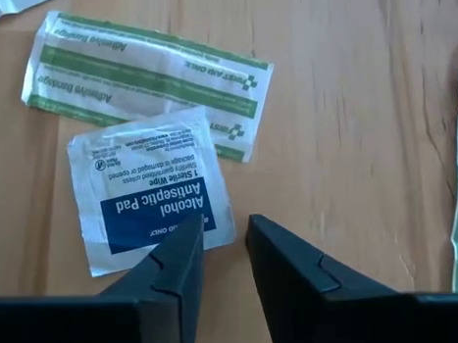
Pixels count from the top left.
Tell me whether the square packet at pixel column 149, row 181 needs to go down or up in the image to reach the green-striped strip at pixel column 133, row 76.
[A] down
[B] up
[B] up

which side of the image does the square packet need to move toward to line up with the gripper?
[A] left
[B] right
[B] right

Would the fingers be to the left of the green-striped strip in this picture?
[A] Yes
[B] No
[B] No

